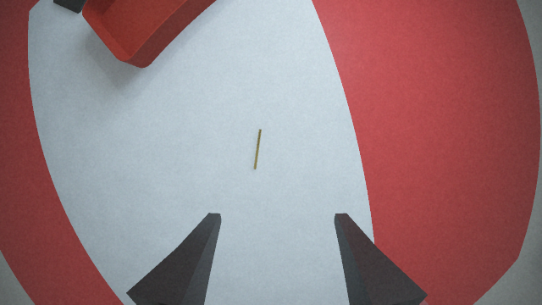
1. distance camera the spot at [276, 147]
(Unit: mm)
414mm
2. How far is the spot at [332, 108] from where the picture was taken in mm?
409mm
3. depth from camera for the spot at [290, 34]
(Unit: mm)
378mm
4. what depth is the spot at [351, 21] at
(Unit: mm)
1250mm
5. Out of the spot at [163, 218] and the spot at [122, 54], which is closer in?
The spot at [122, 54]
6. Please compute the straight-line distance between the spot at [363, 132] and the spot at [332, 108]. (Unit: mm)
1102mm
